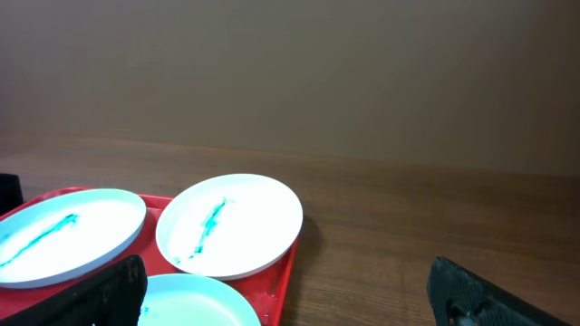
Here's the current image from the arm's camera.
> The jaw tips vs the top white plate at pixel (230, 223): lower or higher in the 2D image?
lower
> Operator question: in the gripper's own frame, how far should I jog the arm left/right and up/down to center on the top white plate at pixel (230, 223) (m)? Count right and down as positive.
[-0.077, 0.166]
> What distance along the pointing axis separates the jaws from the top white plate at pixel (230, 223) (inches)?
9.9
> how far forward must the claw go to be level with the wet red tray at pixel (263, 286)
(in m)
0.155
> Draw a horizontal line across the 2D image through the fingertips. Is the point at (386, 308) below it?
yes
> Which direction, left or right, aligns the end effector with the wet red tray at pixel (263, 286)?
left
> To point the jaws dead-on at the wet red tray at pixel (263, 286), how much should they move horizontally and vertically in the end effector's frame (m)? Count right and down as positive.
[-0.026, 0.178]
